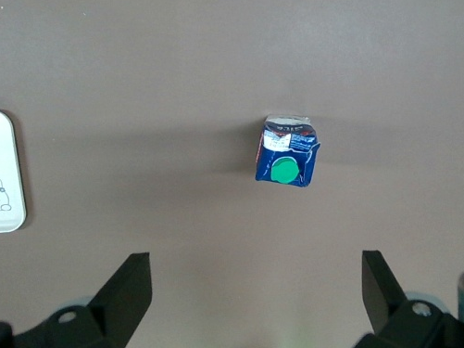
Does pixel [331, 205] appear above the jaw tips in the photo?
Yes.
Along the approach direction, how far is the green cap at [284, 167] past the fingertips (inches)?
About 10.5 inches, forward only.
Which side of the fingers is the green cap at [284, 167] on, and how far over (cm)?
1.9 centimetres right, more or less.
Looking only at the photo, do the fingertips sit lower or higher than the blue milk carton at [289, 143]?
The fingertips are lower in the photo.
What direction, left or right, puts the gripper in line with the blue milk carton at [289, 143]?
My answer: right.
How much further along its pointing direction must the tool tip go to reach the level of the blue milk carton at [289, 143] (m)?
0.268 metres along the approach axis.
